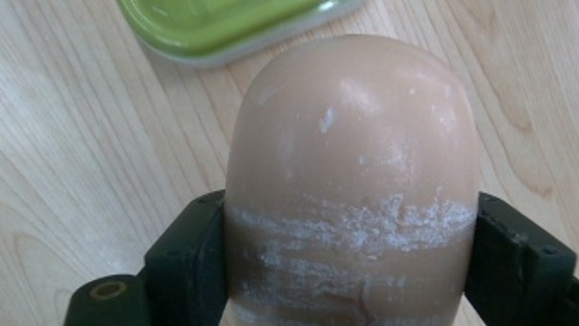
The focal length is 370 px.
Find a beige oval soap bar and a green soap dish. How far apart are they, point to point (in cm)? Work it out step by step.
Beige oval soap bar: at (350, 195), depth: about 6.2 cm
Green soap dish: at (204, 31), depth: about 11.5 cm
Gap across the image: about 6.7 cm
Depth gap = 11.5 - 6.2 = 5.3 cm
Straight-line distance = sqrt(gap across the image^2 + depth gap^2) = sqrt(6.7^2 + 5.3^2) = 8.5 cm
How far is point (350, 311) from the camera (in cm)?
6.9
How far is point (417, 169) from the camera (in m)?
0.063
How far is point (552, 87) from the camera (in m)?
0.163
